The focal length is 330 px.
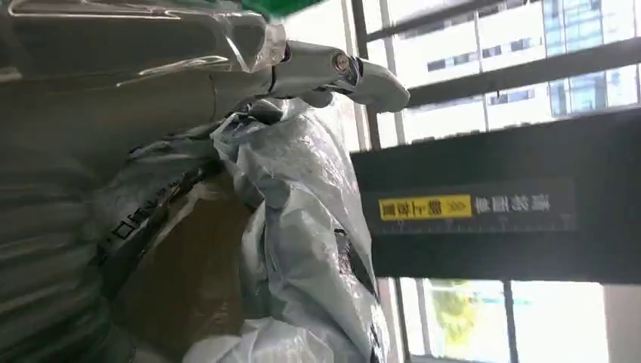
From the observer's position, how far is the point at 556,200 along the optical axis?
26.1cm

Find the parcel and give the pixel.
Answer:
(303, 228)

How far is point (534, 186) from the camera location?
267 mm

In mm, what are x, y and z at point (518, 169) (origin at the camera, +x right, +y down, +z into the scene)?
(162, -12, 271)

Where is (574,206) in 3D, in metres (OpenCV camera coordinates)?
(0.198, 0.018, 0.255)

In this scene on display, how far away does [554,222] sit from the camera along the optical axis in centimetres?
26.3

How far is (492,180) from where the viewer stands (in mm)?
282

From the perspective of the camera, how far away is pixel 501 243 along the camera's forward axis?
0.934 ft

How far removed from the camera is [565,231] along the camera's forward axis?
260 millimetres

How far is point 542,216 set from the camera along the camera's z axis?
0.27m

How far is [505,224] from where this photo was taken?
0.28 m
